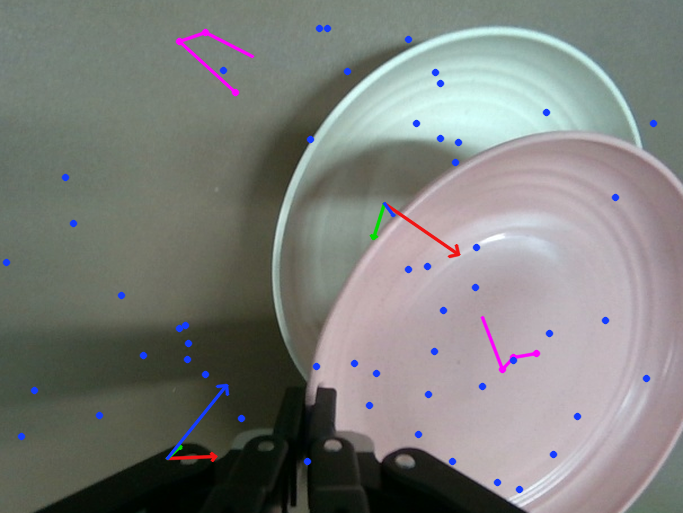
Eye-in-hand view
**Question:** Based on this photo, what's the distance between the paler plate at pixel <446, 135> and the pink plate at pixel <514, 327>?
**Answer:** The vector from the paler plate at pixel <446, 135> to the pink plate at pixel <514, 327> has a length of 0.088m.

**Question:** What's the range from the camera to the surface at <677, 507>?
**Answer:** From the viewpoint of this photo, the surface at <677, 507> is 0.361m away.

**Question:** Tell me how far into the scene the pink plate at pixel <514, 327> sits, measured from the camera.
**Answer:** From where the picture was taken, the pink plate at pixel <514, 327> is about 0.176m away.

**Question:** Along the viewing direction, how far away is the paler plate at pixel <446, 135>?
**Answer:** The camera depth at the paler plate at pixel <446, 135> is 0.197m.

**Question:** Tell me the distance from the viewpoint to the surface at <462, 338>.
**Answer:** The surface at <462, 338> is at a depth of 0.173m.

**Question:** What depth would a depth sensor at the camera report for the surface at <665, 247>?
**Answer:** The z-distance from the camera to the surface at <665, 247> is 0.172m.

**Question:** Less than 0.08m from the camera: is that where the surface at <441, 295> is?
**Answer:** no

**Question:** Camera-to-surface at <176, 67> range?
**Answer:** Measured from the camera, the surface at <176, 67> is 0.168m away.

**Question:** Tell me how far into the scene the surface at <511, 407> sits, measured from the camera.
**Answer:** The camera is separated from the surface at <511, 407> by 0.186m.

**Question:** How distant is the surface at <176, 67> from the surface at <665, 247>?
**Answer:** The Euclidean distance from the surface at <665, 247> to the surface at <176, 67> measures 0.203m.

